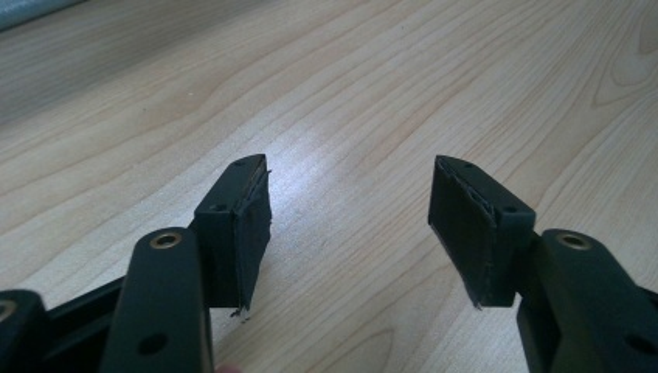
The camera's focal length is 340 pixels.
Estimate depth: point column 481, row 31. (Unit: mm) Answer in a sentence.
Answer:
Looking through the camera, point column 481, row 31 is about 202 millimetres away.
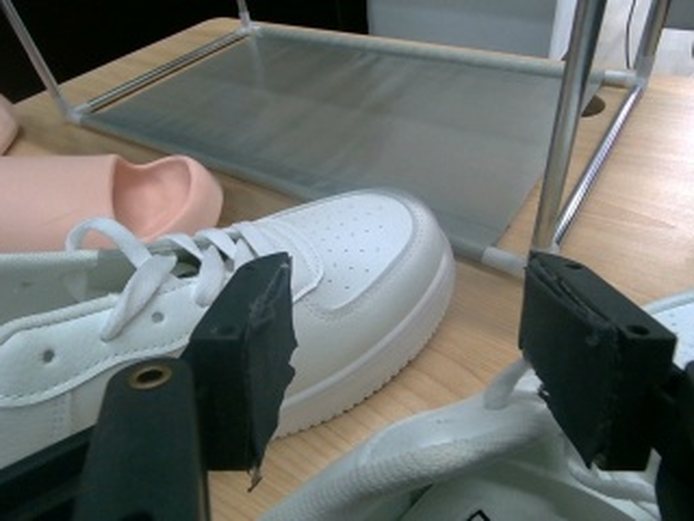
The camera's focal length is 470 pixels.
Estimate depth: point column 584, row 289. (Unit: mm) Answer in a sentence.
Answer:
Looking through the camera, point column 584, row 289 is about 81 millimetres away.
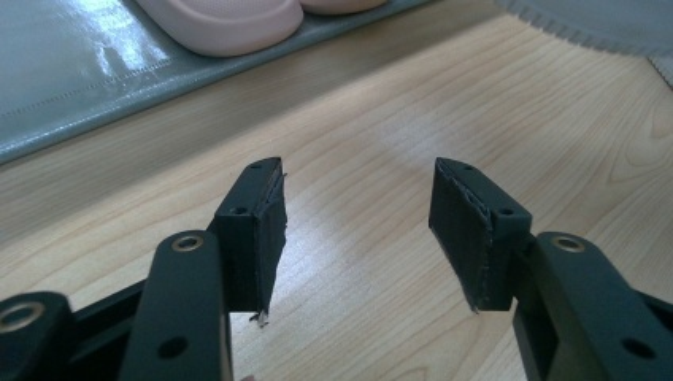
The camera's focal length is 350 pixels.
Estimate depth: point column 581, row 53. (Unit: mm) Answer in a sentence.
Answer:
Looking through the camera, point column 581, row 53 is about 298 millimetres away.
